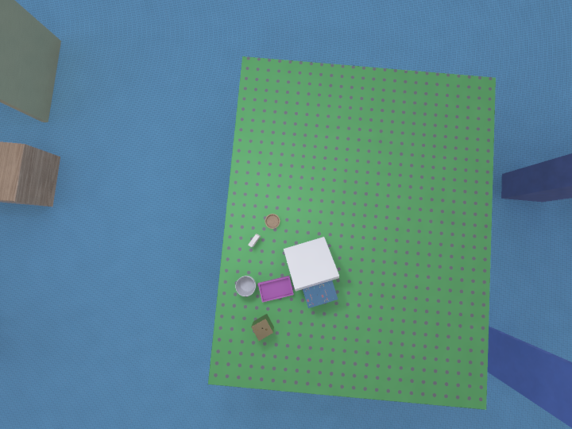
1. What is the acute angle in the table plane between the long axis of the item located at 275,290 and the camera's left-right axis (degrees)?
13 degrees.
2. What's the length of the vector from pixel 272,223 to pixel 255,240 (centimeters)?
11 cm.
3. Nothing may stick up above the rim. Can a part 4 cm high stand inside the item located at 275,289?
No.
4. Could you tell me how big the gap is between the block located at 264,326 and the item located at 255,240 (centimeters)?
26 cm.
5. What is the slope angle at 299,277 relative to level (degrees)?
30 degrees.
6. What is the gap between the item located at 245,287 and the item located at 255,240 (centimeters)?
11 cm.
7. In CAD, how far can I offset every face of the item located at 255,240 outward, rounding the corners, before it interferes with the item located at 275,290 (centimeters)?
14 cm.
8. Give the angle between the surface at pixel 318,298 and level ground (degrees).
0 degrees.
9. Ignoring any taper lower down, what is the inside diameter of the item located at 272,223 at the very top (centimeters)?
5 cm.
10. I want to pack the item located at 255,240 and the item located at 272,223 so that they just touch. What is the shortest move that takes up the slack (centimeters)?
5 cm.
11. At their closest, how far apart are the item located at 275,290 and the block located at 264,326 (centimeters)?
5 cm.
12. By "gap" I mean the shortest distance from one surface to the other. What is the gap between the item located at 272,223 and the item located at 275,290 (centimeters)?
19 cm.
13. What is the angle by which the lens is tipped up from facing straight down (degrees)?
5 degrees.
